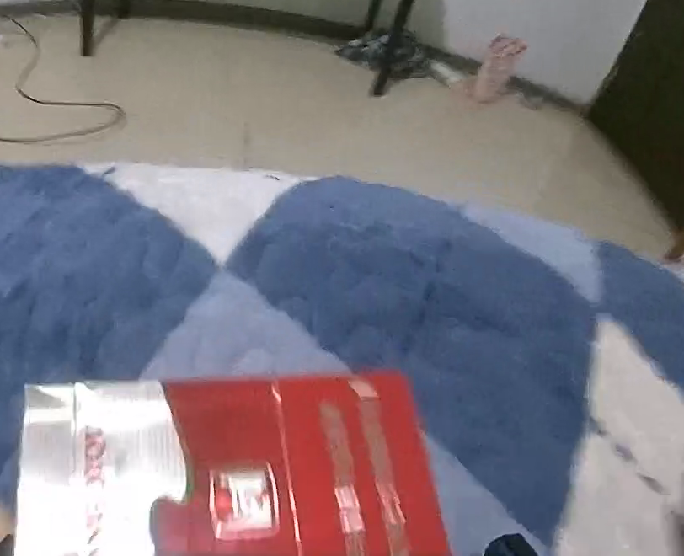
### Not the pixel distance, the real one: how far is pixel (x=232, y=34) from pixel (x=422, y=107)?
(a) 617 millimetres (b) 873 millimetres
a

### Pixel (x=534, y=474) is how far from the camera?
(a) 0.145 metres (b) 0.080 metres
a

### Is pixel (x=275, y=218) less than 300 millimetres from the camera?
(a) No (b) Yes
b

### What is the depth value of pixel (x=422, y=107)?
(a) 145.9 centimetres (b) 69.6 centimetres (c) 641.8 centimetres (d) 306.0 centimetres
a

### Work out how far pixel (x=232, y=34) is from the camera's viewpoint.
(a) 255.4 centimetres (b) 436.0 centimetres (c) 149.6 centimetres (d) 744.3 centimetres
c

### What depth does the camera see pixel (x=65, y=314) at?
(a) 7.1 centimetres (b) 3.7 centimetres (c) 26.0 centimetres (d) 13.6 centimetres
d

